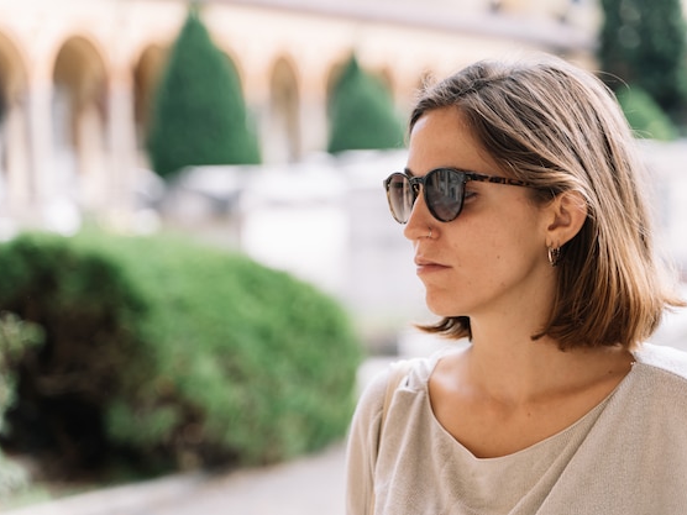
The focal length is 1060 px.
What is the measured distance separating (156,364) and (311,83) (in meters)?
19.7

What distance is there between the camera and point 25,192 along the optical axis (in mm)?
18815

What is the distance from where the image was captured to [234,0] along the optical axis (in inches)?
816

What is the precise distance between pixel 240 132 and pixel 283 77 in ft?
28.2

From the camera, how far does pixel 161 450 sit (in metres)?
4.42

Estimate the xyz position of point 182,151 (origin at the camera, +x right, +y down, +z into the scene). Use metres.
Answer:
(-2.38, -1.57, 15.73)

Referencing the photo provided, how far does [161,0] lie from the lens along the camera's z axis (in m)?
19.2

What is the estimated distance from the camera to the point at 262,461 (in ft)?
15.2

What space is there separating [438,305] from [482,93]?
27cm

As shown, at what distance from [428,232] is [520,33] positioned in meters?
24.9

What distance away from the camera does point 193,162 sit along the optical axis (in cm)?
1577

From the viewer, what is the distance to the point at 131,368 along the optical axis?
411cm

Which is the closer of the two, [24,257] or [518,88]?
[518,88]

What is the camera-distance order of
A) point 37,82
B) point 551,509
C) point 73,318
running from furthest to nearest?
point 37,82 → point 73,318 → point 551,509

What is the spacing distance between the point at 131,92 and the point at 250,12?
2.88 metres

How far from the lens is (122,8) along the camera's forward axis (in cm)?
1893

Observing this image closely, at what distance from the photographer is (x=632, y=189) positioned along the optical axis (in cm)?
134

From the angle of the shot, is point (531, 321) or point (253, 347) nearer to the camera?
point (531, 321)

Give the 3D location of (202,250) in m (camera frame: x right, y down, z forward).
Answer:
(-0.63, -0.03, 4.74)

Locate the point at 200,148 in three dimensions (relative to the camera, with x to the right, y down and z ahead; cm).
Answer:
(-209, -159, 1556)

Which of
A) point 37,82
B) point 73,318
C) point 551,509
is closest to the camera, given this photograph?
point 551,509

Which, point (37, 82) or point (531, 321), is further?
point (37, 82)

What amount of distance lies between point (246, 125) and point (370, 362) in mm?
9826
